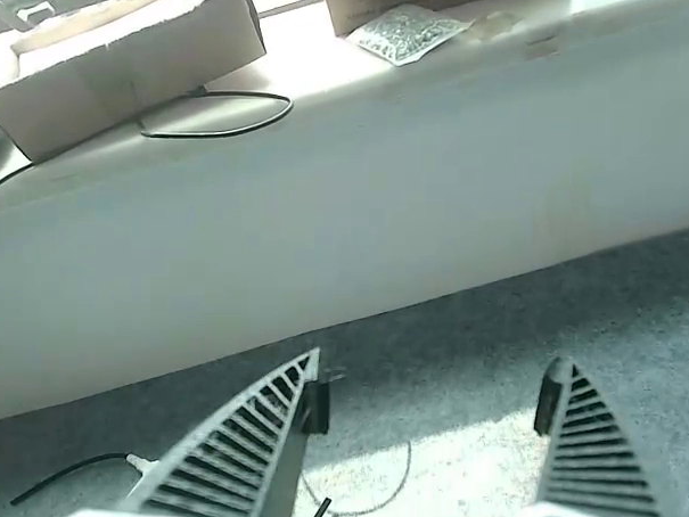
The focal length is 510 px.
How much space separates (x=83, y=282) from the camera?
1.473ft

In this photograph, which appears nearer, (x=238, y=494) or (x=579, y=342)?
(x=238, y=494)

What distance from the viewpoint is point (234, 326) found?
1.664 ft

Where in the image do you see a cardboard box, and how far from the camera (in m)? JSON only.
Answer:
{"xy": [124, 52], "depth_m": 0.332}

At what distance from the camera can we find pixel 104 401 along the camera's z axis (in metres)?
0.536

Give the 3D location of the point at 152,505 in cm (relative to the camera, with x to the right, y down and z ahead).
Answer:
(-3.0, 3.9, 8.2)

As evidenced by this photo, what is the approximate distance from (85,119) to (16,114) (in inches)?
1.53

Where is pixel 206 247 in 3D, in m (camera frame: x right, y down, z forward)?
(-0.116, -0.009, 0.440)

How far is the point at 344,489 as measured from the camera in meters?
0.408

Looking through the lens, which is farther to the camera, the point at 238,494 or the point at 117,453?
the point at 117,453

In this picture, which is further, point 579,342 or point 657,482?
point 579,342

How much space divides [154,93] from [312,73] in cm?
10.7

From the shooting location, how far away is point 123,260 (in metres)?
0.437

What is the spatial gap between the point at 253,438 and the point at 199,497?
0.016 m

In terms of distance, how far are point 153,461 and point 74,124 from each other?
283 millimetres

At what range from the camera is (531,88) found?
1.239 ft

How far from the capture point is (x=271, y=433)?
10.2 cm

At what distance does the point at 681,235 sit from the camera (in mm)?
496
